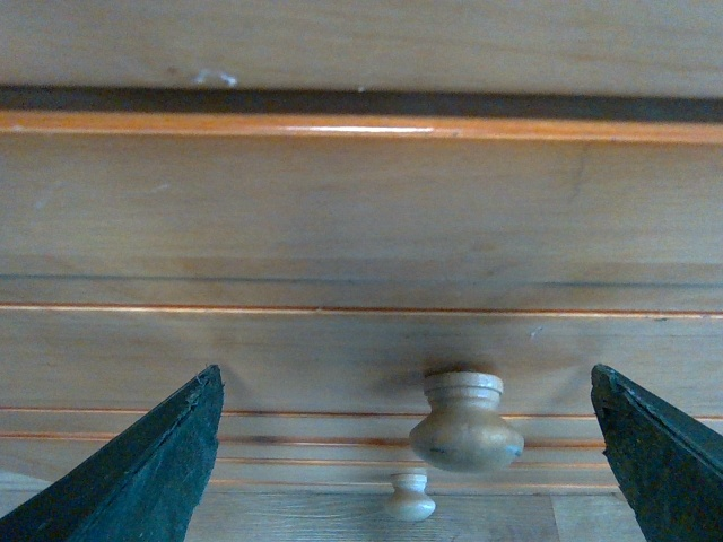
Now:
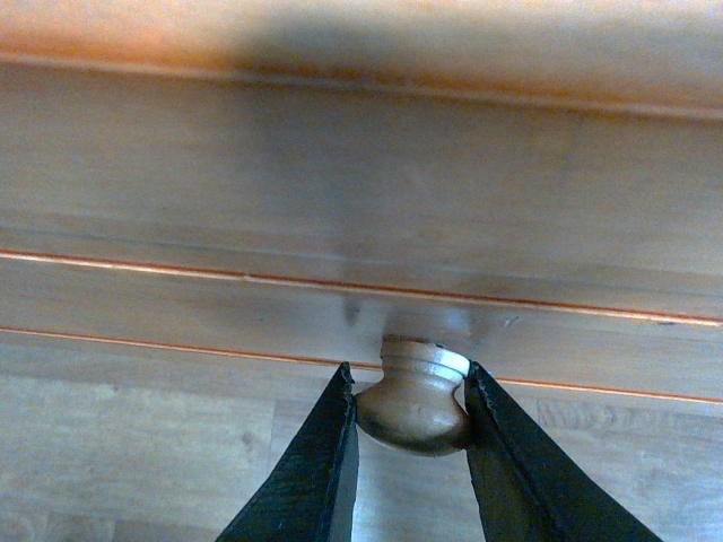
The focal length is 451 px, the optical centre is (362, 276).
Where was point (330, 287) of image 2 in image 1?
moved
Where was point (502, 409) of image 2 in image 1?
on the gripper
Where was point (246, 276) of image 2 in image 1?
moved
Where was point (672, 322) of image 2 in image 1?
moved
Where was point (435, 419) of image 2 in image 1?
moved
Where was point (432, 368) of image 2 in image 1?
moved
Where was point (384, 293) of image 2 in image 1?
moved
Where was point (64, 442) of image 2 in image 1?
out of view
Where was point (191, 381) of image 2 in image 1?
out of view
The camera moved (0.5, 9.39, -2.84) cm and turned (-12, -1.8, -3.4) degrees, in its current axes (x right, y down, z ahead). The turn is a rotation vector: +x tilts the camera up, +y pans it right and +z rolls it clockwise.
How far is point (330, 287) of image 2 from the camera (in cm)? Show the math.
Same point in image 1: it moved, so can't triangulate
Depth by eye ~ 7.0 cm
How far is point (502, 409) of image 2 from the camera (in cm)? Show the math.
Same point in image 1: it moves with the camera, so can't triangulate
Depth by eye ~ 7.9 cm
